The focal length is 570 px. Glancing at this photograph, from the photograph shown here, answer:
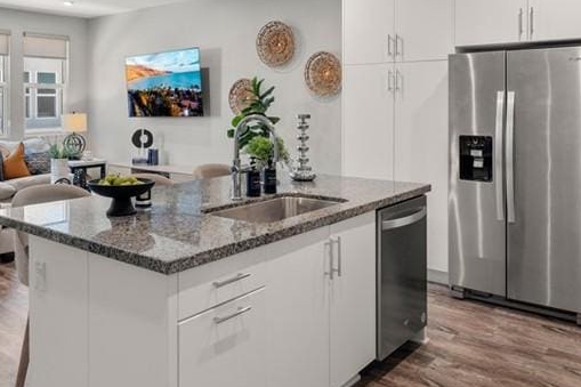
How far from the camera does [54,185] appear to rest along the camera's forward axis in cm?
291

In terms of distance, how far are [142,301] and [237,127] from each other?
1.28 metres

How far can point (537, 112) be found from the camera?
3.74 m

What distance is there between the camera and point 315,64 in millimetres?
5601

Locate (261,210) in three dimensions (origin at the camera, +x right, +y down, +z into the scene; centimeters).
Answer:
(-15, 8, 286)

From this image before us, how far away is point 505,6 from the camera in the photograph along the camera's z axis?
12.9ft

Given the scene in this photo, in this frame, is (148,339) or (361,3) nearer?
(148,339)

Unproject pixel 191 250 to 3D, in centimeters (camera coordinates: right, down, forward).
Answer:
(-31, 17, 176)

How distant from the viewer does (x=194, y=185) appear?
125 inches

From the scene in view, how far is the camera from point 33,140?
705 centimetres

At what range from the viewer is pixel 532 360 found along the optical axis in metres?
3.30

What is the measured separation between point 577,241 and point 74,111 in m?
6.51

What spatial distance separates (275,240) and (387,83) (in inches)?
104

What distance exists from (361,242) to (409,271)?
21.6 inches

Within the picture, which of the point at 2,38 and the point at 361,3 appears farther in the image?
the point at 2,38

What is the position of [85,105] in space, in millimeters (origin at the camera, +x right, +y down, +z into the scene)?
(-3016, -1286, 7947)

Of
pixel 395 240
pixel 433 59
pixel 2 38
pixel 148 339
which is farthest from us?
pixel 2 38

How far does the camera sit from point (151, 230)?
2036mm

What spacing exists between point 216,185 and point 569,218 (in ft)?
7.20

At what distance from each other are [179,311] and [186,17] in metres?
5.56

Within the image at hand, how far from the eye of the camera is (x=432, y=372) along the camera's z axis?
10.1 ft

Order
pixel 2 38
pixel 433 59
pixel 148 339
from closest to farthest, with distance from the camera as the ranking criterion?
pixel 148 339 → pixel 433 59 → pixel 2 38

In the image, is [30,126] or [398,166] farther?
[30,126]
